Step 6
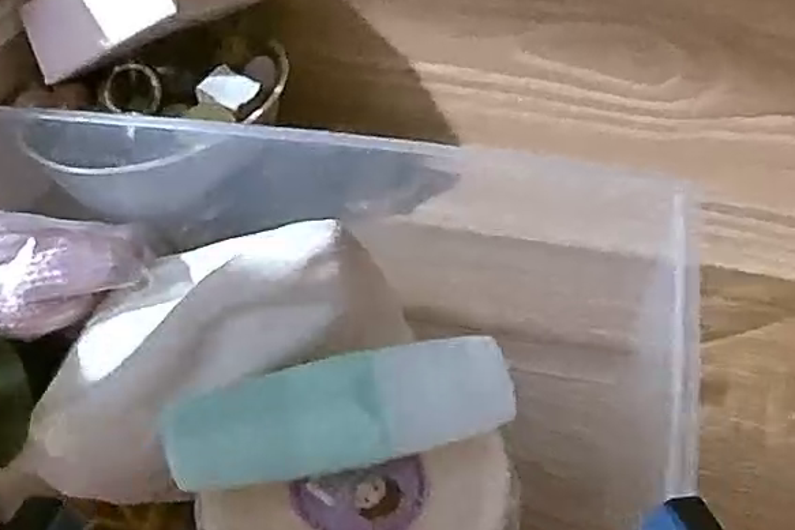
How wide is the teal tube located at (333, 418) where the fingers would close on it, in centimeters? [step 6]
Around 2.3 cm
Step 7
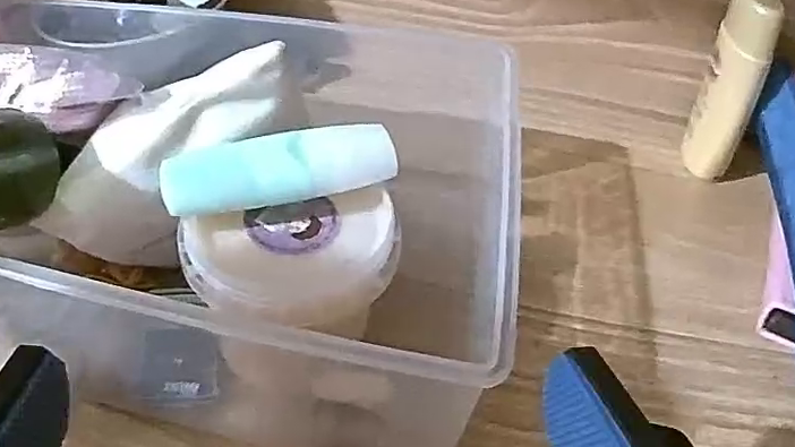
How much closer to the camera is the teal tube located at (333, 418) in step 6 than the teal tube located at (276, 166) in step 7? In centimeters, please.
4.1 cm
